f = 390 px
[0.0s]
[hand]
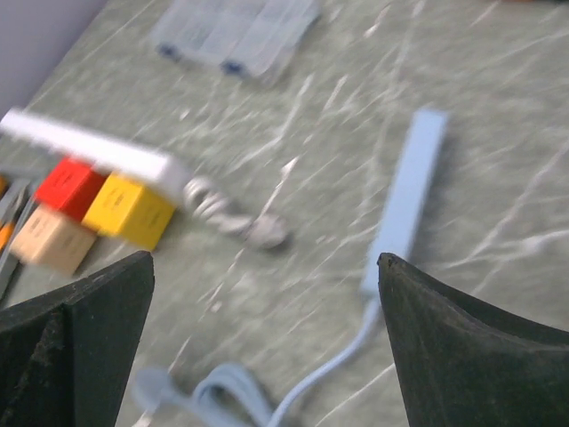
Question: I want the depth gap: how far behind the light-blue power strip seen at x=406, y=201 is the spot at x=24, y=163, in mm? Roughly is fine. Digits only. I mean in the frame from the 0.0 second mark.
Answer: 252

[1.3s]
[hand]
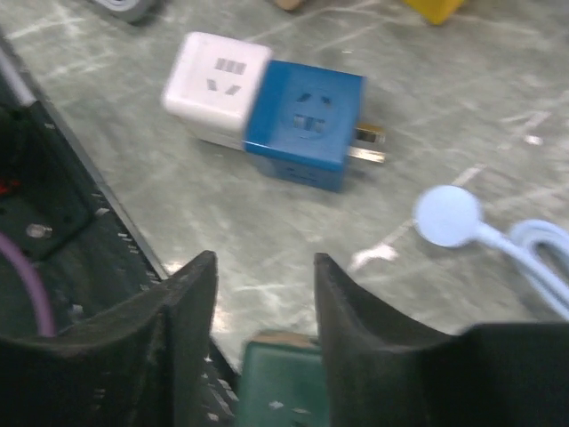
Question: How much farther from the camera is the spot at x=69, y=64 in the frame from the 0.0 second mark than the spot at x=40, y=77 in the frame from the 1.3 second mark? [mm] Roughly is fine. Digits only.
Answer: 322

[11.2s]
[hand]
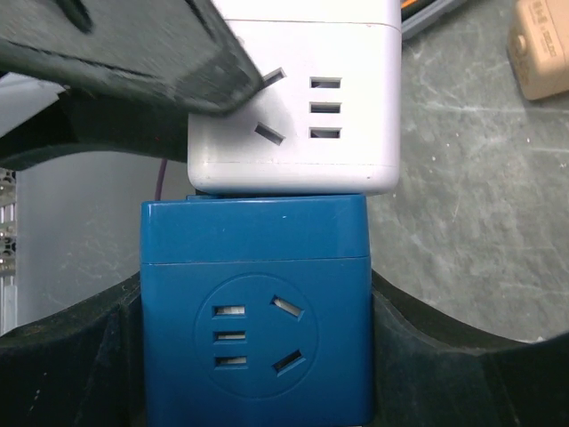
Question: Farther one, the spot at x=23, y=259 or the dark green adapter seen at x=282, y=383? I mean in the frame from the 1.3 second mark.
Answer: spot at x=23, y=259

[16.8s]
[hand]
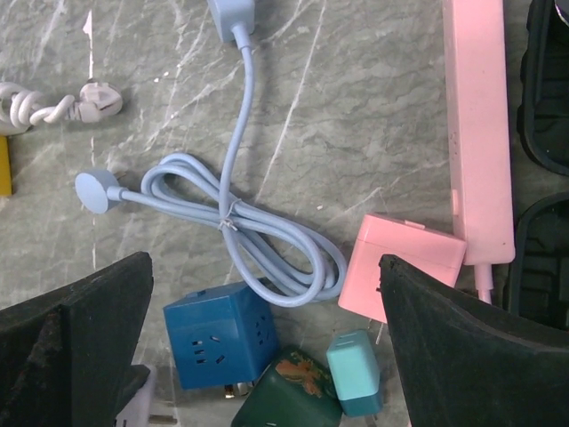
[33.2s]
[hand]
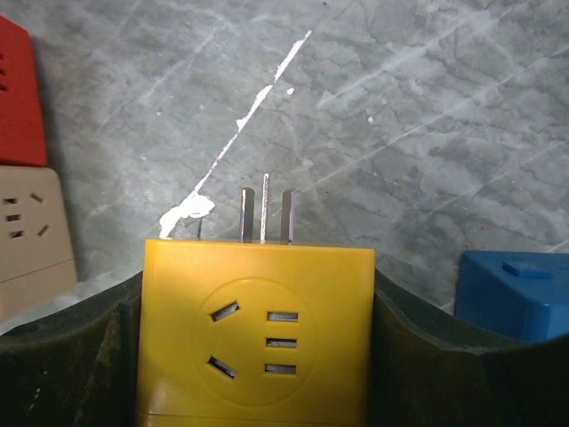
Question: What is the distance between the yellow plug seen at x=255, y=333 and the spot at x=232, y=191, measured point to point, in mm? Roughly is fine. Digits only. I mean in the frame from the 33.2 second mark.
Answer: 91

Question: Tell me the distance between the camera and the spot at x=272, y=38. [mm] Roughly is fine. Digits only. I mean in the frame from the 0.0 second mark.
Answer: 450

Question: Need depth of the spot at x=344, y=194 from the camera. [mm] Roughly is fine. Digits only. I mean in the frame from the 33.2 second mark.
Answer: 171

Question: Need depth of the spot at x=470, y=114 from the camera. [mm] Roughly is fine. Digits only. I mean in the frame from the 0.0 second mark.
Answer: 372

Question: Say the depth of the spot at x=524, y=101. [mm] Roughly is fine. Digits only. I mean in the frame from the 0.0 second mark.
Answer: 360

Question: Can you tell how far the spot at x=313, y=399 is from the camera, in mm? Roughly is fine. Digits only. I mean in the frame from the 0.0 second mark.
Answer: 320

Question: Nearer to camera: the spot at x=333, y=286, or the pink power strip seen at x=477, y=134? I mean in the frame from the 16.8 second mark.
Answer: pink power strip seen at x=477, y=134

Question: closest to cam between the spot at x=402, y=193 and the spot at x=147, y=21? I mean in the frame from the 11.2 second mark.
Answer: spot at x=147, y=21

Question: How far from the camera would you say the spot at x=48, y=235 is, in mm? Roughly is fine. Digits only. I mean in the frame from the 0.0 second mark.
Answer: 413

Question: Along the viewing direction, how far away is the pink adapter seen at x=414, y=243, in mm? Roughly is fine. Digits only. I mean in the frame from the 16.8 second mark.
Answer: 221

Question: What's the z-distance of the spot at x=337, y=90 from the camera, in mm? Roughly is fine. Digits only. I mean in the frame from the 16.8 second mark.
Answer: 289

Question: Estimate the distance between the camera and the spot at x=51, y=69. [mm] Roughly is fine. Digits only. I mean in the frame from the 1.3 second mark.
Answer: 313

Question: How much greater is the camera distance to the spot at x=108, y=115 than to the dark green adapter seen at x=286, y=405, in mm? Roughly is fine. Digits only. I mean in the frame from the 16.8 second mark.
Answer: 100

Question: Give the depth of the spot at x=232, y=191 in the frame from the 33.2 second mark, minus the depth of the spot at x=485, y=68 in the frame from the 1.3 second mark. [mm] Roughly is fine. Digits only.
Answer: -98

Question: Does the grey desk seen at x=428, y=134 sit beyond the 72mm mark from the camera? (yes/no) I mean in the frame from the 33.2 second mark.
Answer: yes

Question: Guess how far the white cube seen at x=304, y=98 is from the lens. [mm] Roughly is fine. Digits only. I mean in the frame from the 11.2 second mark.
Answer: 96

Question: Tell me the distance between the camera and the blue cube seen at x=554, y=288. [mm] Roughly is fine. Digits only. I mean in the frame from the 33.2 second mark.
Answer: 126

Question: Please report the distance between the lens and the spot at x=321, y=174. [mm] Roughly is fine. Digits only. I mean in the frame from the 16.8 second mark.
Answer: 294

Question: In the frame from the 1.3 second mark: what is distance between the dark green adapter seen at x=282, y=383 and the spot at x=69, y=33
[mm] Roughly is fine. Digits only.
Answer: 321

